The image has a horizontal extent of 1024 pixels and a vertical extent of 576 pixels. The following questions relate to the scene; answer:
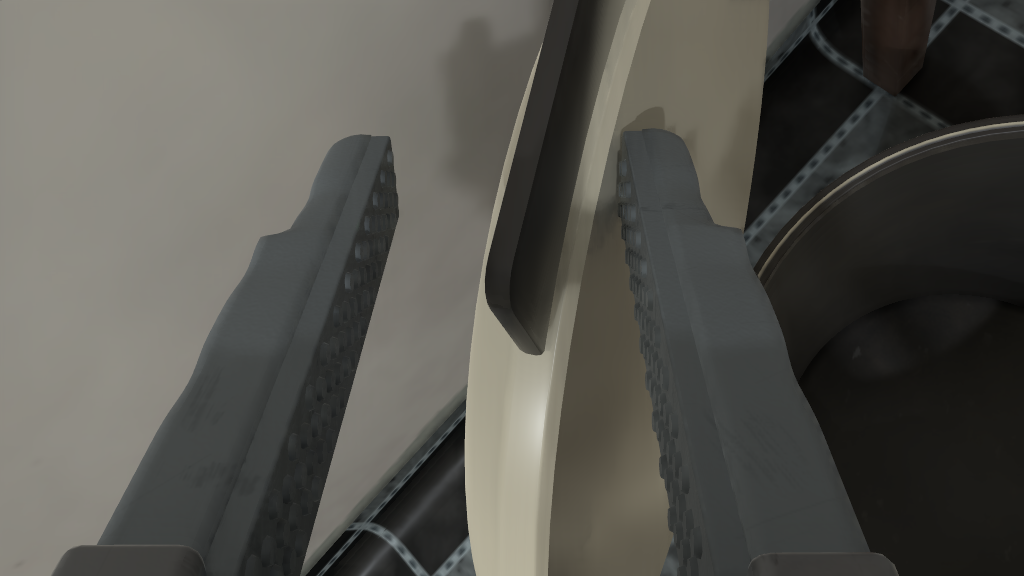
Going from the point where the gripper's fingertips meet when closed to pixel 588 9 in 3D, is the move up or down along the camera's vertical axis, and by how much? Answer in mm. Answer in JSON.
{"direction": "up", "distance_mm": 24}

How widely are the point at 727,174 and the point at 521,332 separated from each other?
0.586ft

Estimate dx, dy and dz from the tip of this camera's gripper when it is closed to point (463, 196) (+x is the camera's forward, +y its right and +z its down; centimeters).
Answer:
(37.2, -2.9, -3.4)

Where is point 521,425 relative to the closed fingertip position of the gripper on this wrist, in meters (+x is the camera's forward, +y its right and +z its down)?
(-0.005, 0.003, 0.046)

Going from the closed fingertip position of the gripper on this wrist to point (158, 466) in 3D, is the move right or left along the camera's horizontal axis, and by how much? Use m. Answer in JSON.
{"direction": "left", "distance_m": 0.035}

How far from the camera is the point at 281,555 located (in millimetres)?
93

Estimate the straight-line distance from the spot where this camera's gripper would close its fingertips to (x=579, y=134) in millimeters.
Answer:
19

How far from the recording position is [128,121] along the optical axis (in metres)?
0.337

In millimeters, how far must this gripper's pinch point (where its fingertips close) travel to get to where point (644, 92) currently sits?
33

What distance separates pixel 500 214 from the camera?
5.43 inches

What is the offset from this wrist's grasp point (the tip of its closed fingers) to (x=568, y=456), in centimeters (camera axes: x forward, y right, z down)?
(0.4, 1.2, 5.4)

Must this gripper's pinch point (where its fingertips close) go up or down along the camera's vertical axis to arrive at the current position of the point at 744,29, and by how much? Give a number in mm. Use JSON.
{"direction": "up", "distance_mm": 60}

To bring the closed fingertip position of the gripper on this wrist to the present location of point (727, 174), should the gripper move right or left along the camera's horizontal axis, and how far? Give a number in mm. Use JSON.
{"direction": "right", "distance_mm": 74}

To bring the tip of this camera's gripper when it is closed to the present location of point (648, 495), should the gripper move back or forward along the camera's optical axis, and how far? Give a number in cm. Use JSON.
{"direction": "forward", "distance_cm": 10.5}

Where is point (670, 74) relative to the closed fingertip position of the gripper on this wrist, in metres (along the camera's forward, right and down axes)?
(0.026, 0.035, -0.025)

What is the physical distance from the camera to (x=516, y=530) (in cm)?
16.9

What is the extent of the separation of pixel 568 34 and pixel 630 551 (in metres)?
0.169

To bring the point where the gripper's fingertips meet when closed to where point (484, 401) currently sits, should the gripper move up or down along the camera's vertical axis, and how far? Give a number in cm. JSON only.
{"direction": "down", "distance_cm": 4.3}

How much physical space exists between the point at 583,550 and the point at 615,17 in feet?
0.376

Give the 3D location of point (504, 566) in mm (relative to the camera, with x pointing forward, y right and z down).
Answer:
(174, -1, 54)
